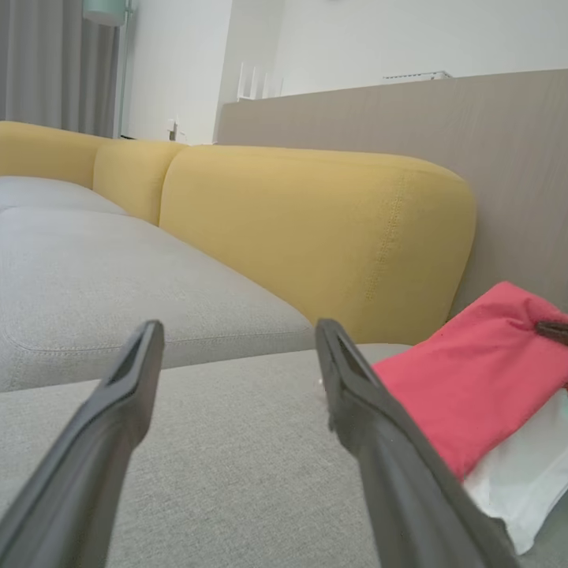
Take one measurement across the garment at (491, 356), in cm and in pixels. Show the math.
Actual size: about 10.9 cm
Edge pixels: (461, 312), (532, 415)
Size in the image = sqrt((532 - 461)^2 + (415 - 312)^2) = 125 px
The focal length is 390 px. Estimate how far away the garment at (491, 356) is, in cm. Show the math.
Depth = focal length * actual size / size in the image = 390 * 10.9 / 125 = 34.0 cm
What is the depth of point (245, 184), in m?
1.060
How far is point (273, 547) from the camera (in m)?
0.215
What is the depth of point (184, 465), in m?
0.265
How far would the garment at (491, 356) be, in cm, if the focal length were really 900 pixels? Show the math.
Depth = focal length * actual size / size in the image = 900 * 10.9 / 125 = 78.5 cm
